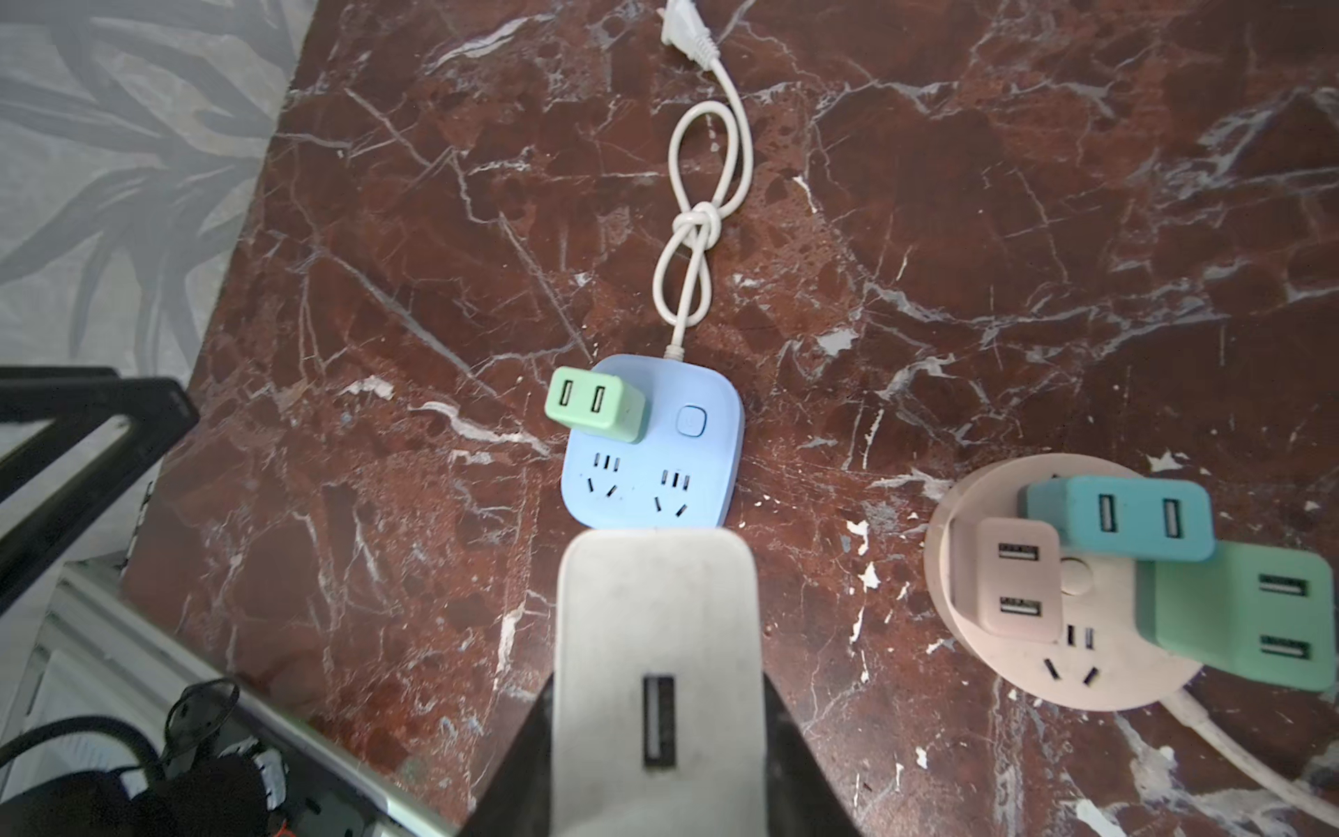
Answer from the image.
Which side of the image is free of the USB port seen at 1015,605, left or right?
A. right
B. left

B

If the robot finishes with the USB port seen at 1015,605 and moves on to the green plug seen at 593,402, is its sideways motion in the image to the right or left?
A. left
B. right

A

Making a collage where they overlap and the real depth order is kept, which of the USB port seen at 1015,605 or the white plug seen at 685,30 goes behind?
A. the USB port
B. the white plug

B

